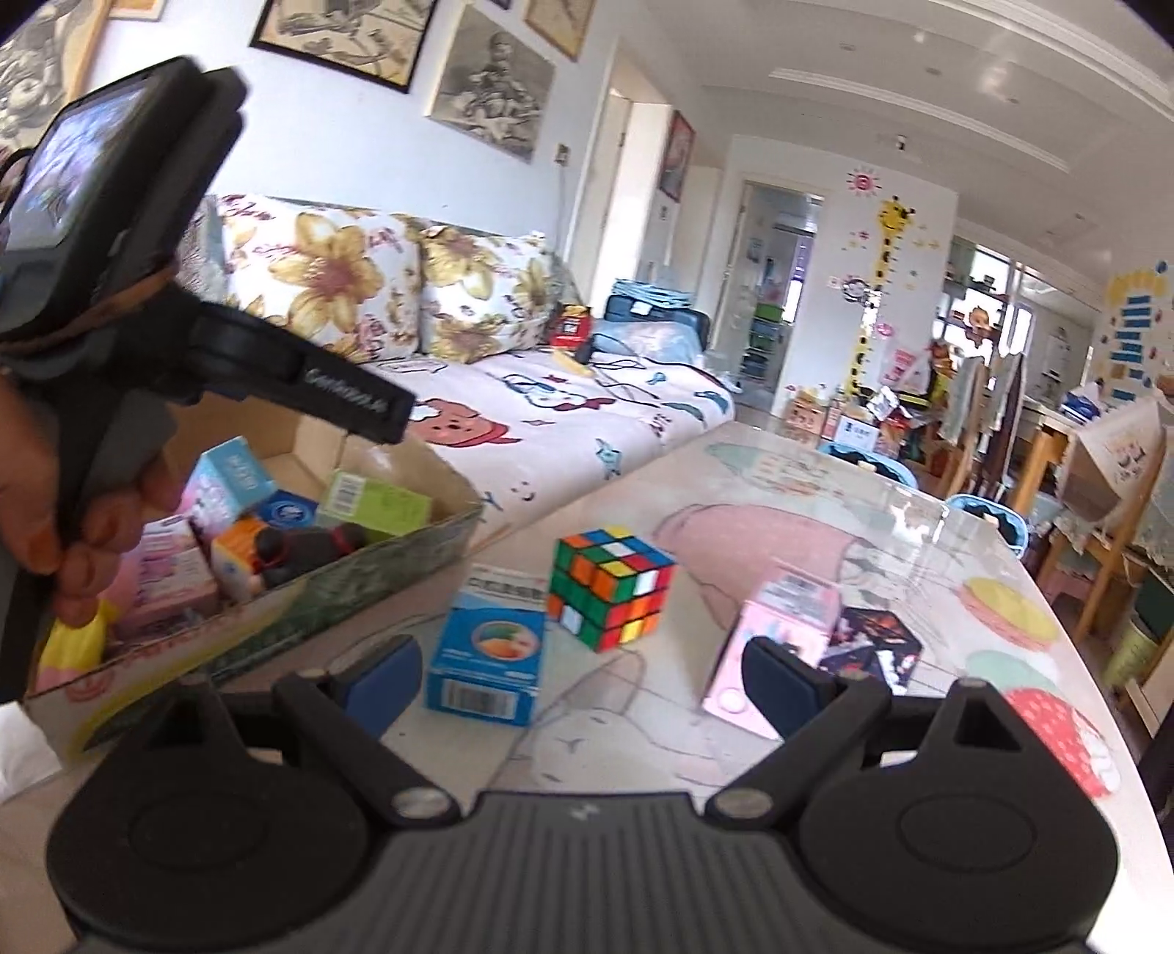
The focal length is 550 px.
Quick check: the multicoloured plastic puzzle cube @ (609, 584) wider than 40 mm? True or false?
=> True
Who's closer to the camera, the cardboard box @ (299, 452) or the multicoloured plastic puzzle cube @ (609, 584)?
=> The multicoloured plastic puzzle cube
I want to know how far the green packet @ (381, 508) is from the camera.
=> 300 mm
